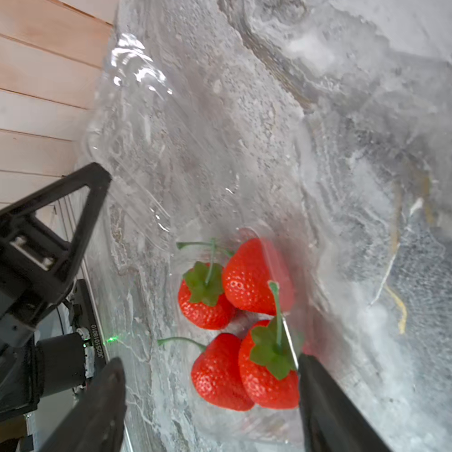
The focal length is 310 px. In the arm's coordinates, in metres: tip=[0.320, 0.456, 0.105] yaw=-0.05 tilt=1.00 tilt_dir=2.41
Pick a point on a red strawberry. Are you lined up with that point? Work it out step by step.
Red strawberry: at (248, 275)
Going straight down, the gripper lands at: (353, 324)
Offset right in the picture ≈ -0.045 m
Offset up in the picture ≈ 0.019 m
Picture right, in the arm's axes = (cos(yaw), sin(yaw)) = (cos(-0.05), sin(-0.05)) = (0.999, -0.050)
Picture up, in the arm's axes = (-sin(yaw), cos(yaw)) = (0.050, 0.999)
Move = offset right × picture right + offset up × picture up = -0.045 × (0.999, -0.050) + 0.019 × (0.050, 0.999) = (-0.044, 0.021) m
New position = tip + move = (0.320, 0.456) + (-0.044, 0.021) = (0.276, 0.477) m
Length of the move = √((-0.044)² + 0.021²) = 0.049 m
Lined up (within 0.02 m)? 0.049 ≥ 0.02, so no
